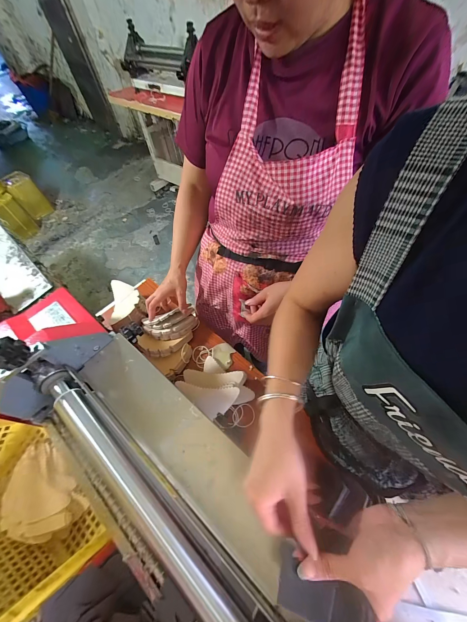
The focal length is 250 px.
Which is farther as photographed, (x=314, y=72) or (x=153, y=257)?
(x=153, y=257)

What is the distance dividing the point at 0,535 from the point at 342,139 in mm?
907

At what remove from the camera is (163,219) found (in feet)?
7.953

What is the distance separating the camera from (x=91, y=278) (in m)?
2.067

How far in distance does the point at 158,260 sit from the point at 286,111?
5.946 feet

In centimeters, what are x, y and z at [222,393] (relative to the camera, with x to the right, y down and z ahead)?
(-2.3, 18.1, 54.6)

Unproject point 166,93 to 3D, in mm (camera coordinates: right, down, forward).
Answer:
(-474, -1538, 1763)

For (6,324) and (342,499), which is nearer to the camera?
(342,499)

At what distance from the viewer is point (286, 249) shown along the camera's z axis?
501mm

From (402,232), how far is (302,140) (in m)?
0.311

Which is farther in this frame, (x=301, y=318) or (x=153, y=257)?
(x=153, y=257)

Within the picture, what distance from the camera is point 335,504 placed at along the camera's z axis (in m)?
0.463

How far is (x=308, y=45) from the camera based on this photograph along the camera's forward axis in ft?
1.150

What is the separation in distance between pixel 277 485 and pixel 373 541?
101 mm

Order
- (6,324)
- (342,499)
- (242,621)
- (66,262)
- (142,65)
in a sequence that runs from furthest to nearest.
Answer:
(66,262) → (142,65) → (6,324) → (342,499) → (242,621)

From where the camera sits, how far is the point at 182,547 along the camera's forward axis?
0.318m

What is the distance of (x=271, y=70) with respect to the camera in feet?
1.226

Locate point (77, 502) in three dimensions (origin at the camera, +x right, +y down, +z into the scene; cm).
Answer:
(-31.3, 38.4, 50.2)

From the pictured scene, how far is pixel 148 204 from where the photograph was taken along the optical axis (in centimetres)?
258.9

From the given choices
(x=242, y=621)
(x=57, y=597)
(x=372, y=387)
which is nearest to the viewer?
(x=372, y=387)

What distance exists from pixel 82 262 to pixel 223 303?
2024 mm

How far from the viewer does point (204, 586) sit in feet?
0.956

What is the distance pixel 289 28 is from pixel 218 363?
2.013ft
